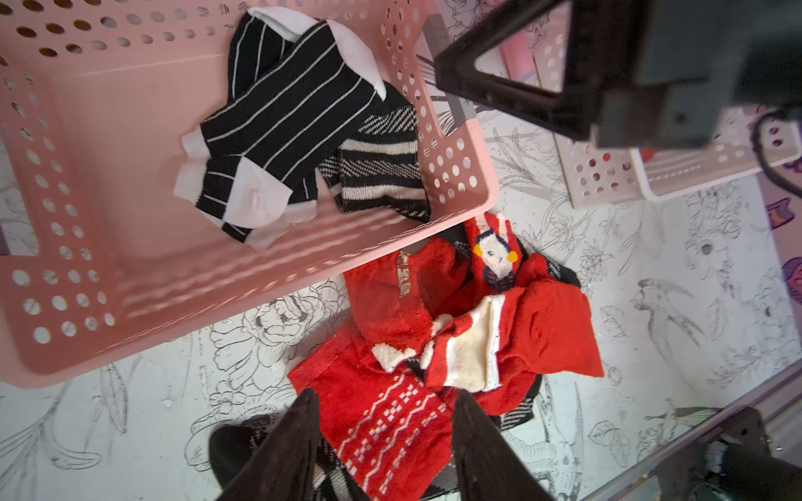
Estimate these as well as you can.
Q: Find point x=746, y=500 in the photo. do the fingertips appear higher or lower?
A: higher
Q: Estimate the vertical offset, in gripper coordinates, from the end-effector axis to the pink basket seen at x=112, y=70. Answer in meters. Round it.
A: up 0.10m
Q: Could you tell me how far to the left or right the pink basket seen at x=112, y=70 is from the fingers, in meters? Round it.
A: left 0.21m
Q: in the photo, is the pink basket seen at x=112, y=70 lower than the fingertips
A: no
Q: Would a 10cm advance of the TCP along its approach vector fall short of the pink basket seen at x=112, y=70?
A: yes
